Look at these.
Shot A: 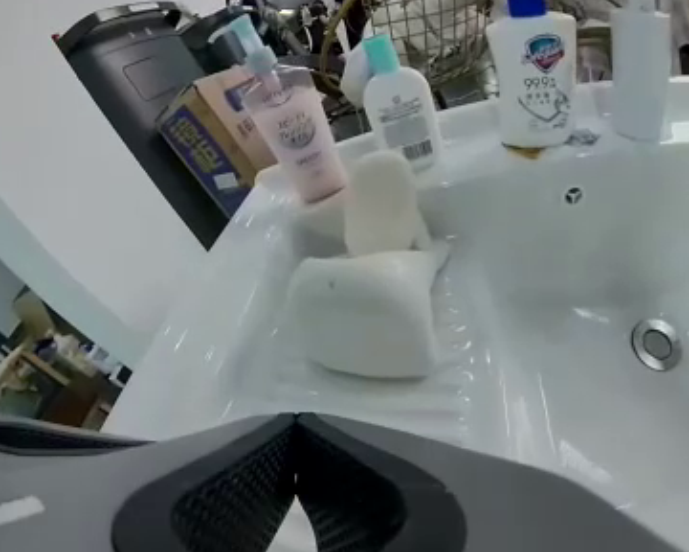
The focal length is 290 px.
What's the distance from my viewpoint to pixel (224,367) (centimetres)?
Roughly 20.0cm
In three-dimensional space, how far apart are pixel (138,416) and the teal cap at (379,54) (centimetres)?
Roughly 34.4cm
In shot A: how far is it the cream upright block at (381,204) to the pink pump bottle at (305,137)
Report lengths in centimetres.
Roughly 11.2cm
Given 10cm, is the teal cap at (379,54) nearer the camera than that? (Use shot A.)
Nope
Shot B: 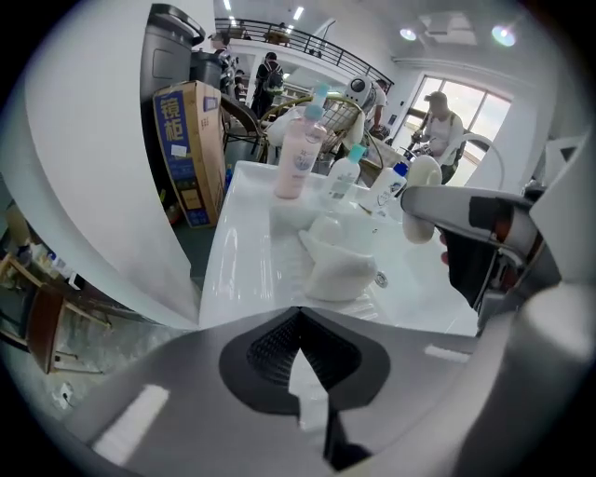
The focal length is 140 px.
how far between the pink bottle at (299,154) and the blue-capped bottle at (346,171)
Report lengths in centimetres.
Roughly 10.7cm
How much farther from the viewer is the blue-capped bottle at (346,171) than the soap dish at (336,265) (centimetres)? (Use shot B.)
Roughly 8.8cm
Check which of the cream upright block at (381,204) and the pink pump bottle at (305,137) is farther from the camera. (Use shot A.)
The pink pump bottle
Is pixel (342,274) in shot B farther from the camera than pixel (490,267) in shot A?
Nope
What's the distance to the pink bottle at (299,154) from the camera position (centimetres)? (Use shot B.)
Roughly 20.2cm
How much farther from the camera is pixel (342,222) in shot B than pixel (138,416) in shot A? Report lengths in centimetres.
15.8cm
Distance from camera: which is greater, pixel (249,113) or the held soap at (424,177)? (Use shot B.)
Pixel (249,113)
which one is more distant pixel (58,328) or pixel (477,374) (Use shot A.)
Pixel (58,328)
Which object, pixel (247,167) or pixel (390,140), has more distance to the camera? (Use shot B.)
Pixel (390,140)
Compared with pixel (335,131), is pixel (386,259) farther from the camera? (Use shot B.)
Nope
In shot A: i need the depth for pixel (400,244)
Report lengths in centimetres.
Roughly 22.6cm
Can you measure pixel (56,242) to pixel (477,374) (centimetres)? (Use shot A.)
Roughly 51.6cm
